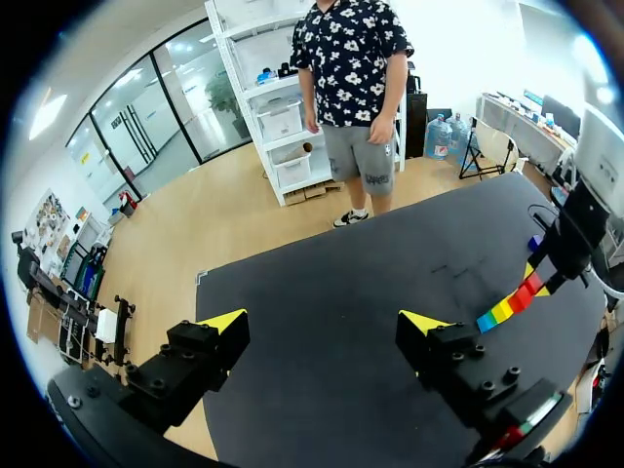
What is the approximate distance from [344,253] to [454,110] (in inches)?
96.85

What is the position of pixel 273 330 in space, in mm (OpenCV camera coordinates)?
(-90, 172, 352)

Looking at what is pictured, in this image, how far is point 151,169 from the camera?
2.31m

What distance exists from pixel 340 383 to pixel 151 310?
1751 mm

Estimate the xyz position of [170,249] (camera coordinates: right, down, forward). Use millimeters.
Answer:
(-1456, 104, 1587)

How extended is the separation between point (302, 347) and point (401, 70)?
0.83m

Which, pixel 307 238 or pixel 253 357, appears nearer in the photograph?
pixel 253 357

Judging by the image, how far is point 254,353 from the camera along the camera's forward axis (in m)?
0.33

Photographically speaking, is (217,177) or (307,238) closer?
(307,238)

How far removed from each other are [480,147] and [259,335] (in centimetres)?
189.0

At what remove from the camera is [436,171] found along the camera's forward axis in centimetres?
162.9

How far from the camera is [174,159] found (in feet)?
7.82

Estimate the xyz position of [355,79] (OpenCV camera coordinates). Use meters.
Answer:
(0.119, -0.552, 0.549)

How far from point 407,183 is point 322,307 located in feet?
5.03

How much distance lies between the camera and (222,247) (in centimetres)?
149.3

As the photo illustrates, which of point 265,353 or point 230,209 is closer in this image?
point 265,353

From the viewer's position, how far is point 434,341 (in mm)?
67

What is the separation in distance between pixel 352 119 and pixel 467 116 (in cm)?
225.2

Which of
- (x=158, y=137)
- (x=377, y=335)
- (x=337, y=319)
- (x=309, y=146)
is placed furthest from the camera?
(x=158, y=137)

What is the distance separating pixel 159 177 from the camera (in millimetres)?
2464

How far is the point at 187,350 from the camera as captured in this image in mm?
61

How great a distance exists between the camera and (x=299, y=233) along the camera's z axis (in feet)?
4.76

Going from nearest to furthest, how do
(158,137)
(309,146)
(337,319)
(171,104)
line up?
(337,319) < (309,146) < (171,104) < (158,137)
